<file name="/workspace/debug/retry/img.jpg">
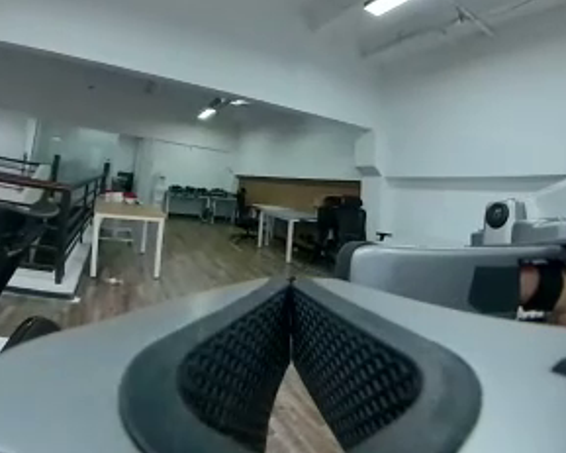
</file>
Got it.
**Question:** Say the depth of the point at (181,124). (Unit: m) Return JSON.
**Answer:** {"value_m": 5.78}

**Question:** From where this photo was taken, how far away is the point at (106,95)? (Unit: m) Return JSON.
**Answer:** {"value_m": 5.01}

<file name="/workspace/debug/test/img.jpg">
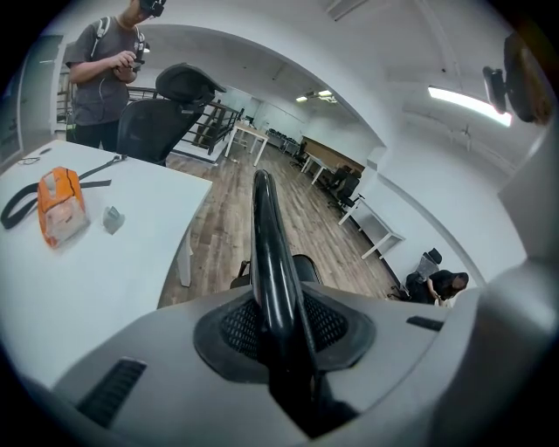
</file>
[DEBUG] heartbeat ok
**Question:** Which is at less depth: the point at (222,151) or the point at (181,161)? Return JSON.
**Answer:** {"value": "point at (181,161)"}

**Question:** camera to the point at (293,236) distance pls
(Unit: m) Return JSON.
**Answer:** {"value_m": 1.70}

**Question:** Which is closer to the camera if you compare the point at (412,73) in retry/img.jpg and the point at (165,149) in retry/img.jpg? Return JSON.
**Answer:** {"value": "point at (412,73) in retry/img.jpg"}

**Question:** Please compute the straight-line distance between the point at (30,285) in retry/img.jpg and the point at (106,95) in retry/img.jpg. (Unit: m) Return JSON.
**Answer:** {"value_m": 4.42}

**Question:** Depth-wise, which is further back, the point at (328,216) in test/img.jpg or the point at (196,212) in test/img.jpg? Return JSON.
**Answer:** {"value": "point at (328,216) in test/img.jpg"}

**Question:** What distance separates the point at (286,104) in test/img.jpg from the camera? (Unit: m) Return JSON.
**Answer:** {"value_m": 5.08}

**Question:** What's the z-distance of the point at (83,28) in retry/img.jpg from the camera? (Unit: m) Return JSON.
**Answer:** {"value_m": 1.98}

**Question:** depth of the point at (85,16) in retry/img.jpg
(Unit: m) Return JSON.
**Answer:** {"value_m": 1.96}

